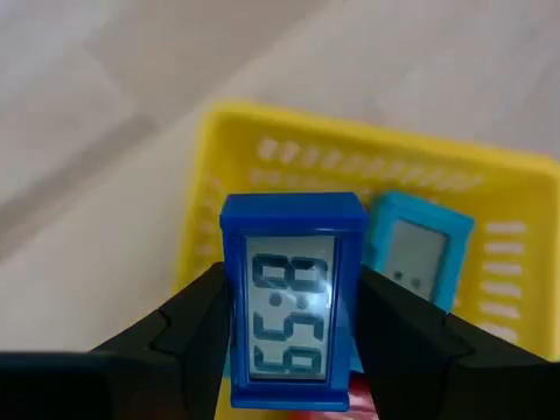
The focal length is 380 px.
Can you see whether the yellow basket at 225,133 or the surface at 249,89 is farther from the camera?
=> Farther: the surface at 249,89
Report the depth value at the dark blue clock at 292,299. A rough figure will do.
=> That's 9 cm.
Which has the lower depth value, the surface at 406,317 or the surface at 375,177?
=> The nearer one is the surface at 406,317.
